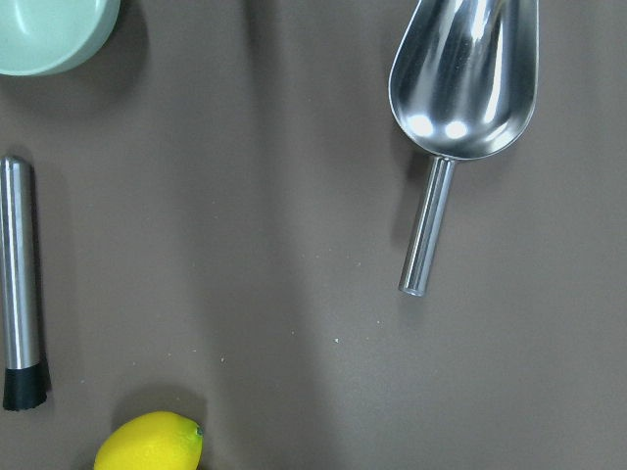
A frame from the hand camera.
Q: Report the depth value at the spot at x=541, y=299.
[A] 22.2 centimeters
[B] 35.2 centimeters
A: [B] 35.2 centimeters
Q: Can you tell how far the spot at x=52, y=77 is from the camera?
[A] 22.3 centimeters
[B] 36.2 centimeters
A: [B] 36.2 centimeters
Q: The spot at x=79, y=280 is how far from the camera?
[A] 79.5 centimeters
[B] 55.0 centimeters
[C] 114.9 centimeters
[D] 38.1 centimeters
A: [D] 38.1 centimeters
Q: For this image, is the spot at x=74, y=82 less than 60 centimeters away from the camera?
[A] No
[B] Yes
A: [B] Yes
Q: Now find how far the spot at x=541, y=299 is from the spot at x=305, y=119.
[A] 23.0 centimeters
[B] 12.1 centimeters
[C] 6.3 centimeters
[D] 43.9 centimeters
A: [A] 23.0 centimeters
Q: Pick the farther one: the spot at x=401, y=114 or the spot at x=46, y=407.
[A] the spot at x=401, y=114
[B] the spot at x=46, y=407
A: [B] the spot at x=46, y=407
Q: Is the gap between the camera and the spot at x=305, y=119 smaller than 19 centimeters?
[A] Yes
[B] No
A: [B] No
